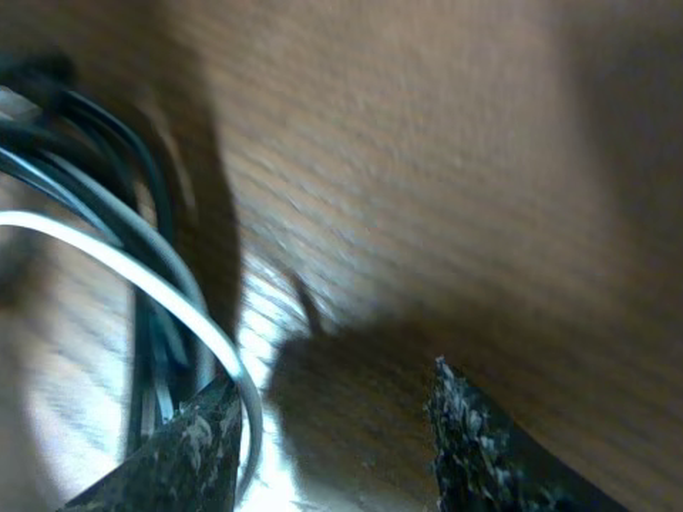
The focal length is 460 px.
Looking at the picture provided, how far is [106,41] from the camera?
0.12 metres

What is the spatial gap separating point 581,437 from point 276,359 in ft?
0.22

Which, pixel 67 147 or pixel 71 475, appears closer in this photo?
pixel 67 147

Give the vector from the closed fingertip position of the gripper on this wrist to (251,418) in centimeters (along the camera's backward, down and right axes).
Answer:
(-0.7, 0.2, -1.7)

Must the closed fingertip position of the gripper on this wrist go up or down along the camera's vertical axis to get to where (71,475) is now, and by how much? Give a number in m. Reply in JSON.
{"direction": "down", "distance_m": 0.022}

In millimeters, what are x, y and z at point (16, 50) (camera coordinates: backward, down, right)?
(-125, -57, -91)

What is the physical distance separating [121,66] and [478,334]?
0.11 meters

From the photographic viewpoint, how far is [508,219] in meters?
0.10

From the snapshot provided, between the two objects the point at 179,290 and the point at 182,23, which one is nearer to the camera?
the point at 179,290

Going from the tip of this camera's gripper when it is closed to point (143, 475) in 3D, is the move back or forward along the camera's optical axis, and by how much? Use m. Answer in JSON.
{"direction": "back", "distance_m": 0.034}

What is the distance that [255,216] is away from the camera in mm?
110

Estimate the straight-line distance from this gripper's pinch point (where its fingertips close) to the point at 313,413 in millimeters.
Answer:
11

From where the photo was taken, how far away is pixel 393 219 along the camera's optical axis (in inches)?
4.11

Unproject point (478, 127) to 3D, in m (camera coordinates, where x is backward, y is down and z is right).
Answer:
(-0.102, -0.028, 0.030)

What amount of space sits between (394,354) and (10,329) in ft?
0.34

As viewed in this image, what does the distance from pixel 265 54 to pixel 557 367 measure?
97 millimetres

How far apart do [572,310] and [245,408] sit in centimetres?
7.3

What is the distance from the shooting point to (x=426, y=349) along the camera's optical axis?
10.2cm

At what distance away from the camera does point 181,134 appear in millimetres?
114

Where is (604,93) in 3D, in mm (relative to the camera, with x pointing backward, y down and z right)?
(-98, -34, 55)

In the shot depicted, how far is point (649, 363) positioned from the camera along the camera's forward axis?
9.4 cm

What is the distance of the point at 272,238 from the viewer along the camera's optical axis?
4.30 inches

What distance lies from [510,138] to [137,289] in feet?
0.29

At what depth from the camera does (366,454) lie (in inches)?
4.06
